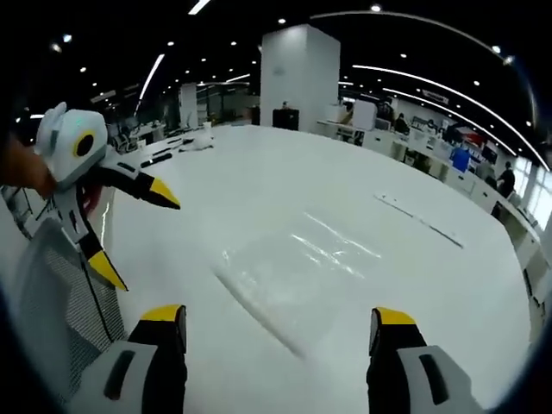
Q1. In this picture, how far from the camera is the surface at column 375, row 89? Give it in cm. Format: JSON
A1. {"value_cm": 379.6}

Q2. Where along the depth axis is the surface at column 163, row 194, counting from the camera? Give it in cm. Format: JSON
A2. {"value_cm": 15.6}

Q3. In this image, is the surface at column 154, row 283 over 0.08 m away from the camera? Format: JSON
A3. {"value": true}

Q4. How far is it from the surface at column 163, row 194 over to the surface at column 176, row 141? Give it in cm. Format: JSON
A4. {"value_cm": 116.8}

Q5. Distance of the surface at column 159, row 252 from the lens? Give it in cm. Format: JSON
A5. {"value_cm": 25.8}

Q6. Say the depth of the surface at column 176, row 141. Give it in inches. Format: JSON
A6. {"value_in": 40.5}

